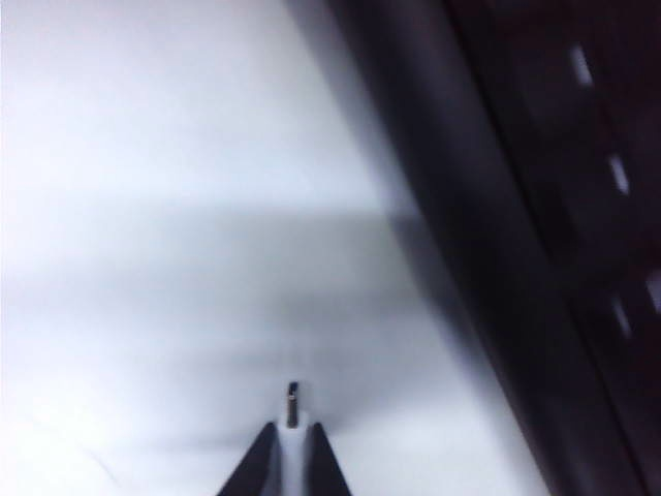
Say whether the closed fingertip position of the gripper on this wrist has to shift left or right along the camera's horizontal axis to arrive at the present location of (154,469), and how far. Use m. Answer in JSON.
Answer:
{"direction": "left", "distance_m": 0.028}

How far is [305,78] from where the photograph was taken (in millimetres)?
94

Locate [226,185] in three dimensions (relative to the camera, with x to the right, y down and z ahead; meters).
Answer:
(-0.022, -0.012, 0.093)

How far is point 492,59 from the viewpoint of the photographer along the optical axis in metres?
0.074

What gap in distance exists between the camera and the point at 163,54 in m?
0.088

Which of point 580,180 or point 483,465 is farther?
point 483,465

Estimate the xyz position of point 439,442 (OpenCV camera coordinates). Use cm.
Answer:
(2.3, 4.5, 10.8)

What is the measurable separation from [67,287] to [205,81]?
47 millimetres

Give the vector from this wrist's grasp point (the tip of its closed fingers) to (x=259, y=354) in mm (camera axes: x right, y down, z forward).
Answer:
(-7, -15, 2)

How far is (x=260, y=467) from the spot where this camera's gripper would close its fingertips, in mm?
15

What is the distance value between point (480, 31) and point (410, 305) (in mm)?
56

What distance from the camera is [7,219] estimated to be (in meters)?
0.085

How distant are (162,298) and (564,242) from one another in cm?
7.5

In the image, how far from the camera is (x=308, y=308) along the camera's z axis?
0.324ft

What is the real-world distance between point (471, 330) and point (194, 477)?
0.068m

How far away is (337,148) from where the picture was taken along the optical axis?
9.6 centimetres

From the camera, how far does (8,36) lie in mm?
82

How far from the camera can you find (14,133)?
0.084 m

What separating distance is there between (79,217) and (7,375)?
32mm

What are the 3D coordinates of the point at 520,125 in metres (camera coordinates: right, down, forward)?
(0.030, -0.020, 0.076)

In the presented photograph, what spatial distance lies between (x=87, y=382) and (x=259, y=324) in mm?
34

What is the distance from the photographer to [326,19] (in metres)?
0.095
